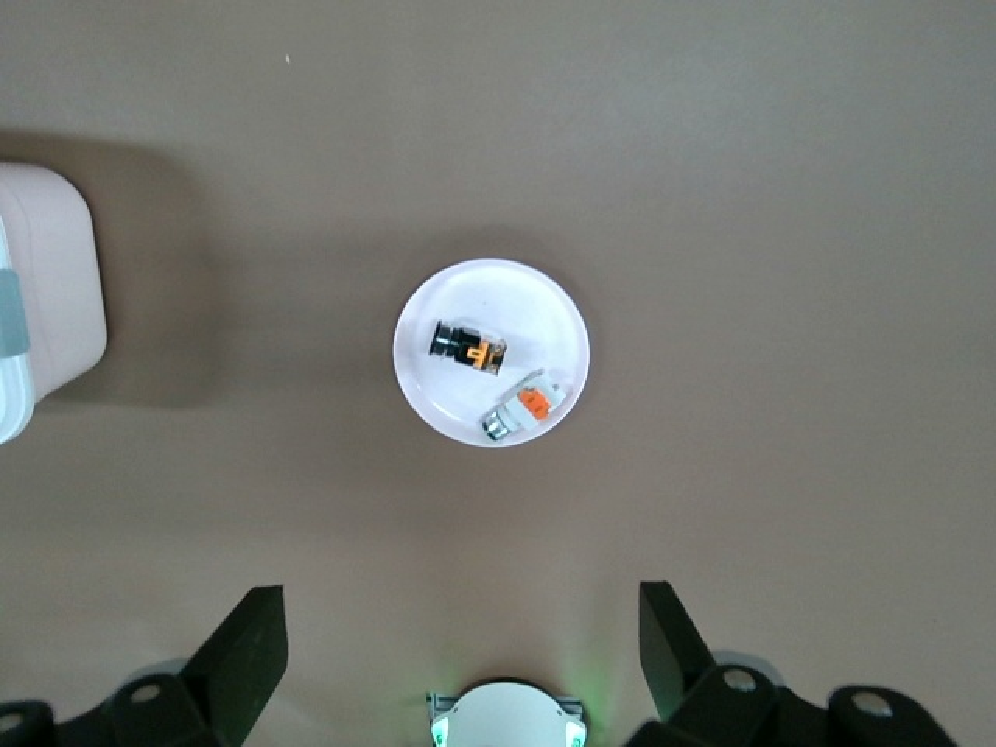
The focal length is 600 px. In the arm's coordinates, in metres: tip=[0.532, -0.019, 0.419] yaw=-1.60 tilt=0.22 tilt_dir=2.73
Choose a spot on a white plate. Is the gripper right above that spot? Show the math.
White plate: pixel (503, 299)
Where the gripper would land: (522, 298)
Offset right in the image: about -0.018 m
Offset up in the image: about -0.002 m
Image right, in the arm's axes = (cos(yaw), sin(yaw)) = (cos(-1.60), sin(-1.60)) = (-0.029, -1.000)
Image up, in the arm's axes = (-sin(yaw), cos(yaw)) = (1.000, -0.029)
Move = offset right * image right + offset up * image up = -0.018 * (-0.029, -1.000) + (-0.002) * (1.000, -0.029) = (-0.001, 0.018) m
New position = tip + move = (0.532, -0.019) + (-0.001, 0.018) = (0.531, -0.001) m
Distance to move = sqrt((-0.001)^2 + 0.018^2) = 0.018 m
Lined up (within 0.02 m)? 0.018 < 0.02, so yes
